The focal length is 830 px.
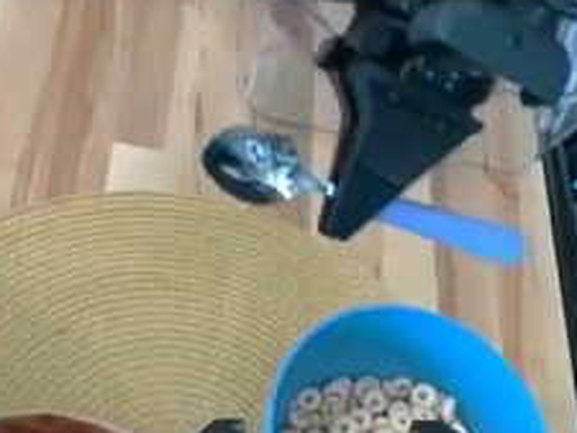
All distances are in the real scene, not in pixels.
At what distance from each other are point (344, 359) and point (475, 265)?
0.522ft

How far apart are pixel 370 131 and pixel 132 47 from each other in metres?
0.27

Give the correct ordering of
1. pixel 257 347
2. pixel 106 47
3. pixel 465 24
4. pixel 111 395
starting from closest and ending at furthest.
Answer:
1. pixel 465 24
2. pixel 111 395
3. pixel 257 347
4. pixel 106 47

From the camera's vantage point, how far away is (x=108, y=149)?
1.761 ft

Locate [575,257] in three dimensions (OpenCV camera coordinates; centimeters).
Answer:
(20.7, 3.1, 60.7)

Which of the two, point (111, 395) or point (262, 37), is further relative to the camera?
point (262, 37)

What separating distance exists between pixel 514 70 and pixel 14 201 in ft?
1.02

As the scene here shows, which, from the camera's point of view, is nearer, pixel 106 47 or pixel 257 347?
pixel 257 347

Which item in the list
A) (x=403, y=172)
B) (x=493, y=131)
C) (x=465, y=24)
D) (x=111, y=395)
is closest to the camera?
(x=465, y=24)

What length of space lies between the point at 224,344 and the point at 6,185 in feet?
0.53

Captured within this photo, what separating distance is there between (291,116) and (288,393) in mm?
237

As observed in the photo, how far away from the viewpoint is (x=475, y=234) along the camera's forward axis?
0.59 m

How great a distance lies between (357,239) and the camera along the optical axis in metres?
0.56

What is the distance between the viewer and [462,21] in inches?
11.88

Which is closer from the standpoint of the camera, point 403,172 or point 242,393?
point 403,172

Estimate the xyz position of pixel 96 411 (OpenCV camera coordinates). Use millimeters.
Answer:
(-103, 104, 434)

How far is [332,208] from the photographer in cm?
38.3

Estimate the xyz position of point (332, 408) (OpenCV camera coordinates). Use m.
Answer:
(0.023, 0.104, 0.440)

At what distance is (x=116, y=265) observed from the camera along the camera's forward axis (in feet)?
1.60

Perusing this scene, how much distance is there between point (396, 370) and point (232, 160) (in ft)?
0.55

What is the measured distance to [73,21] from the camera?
589 mm

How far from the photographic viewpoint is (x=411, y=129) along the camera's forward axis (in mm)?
375

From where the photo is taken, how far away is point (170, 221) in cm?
51.7
